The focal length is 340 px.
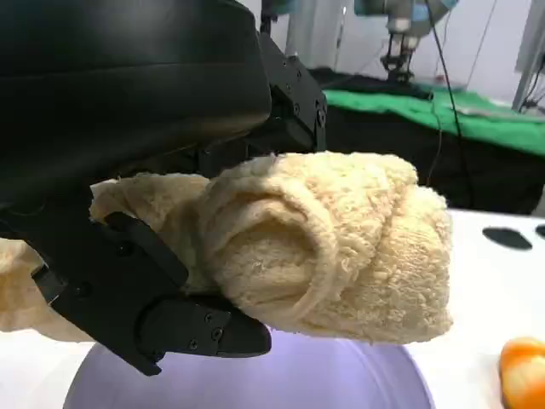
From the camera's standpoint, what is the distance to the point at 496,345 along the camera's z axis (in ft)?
0.846

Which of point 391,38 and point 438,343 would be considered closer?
point 438,343

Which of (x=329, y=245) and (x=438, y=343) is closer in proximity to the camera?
(x=329, y=245)

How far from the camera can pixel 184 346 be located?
0.320 feet

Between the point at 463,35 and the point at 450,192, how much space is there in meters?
1.323

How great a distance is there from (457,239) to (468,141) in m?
0.430

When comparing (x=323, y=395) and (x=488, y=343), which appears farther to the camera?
(x=488, y=343)

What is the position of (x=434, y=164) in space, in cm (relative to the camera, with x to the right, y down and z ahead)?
(36.6, -9.7, 77.6)

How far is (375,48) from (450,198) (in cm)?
126.4

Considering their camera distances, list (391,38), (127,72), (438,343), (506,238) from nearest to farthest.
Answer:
(127,72), (438,343), (506,238), (391,38)

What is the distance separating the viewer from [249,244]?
9.8 cm

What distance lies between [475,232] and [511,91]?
67.86 inches

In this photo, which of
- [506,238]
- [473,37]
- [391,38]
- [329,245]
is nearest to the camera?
[329,245]

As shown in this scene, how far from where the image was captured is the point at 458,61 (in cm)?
172.0

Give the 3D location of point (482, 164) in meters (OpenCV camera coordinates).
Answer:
(0.469, -0.096, 0.759)

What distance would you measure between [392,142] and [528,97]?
0.755 metres

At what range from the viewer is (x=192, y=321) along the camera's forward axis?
9.7 cm

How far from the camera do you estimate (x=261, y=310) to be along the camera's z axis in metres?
0.102

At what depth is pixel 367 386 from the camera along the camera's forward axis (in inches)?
8.41

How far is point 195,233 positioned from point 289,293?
0.035 metres

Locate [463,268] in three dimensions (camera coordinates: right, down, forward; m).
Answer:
(0.200, 0.068, 0.357)

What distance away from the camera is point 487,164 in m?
0.758

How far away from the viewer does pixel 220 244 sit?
0.326ft
